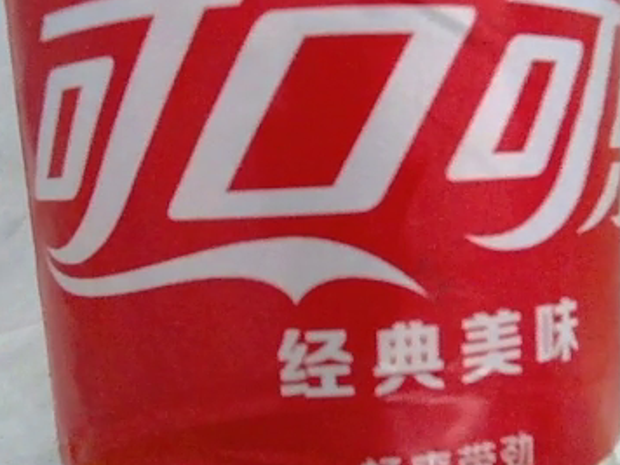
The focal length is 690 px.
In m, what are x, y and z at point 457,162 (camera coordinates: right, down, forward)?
(0.010, -0.005, 0.048)

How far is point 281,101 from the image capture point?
0.046m

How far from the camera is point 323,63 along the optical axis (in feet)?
0.150

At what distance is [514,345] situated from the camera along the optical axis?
0.167ft

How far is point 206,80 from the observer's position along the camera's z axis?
4.7 cm

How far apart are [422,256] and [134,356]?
0.023 m

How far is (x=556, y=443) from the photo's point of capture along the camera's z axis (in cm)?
5.4

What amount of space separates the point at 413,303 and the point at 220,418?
0.016 m

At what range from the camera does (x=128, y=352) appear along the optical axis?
52 mm

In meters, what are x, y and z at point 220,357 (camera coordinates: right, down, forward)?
(-0.006, 0.009, 0.048)

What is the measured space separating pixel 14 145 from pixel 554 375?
32.7 centimetres

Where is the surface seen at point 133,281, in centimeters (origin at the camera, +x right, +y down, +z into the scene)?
(-1.3, 0.4, 5.0)

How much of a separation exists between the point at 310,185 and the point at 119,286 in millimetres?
17

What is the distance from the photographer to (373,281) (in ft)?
0.153

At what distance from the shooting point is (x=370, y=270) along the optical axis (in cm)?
4.7

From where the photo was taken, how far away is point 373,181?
46 mm

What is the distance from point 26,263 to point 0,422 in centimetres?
7.1
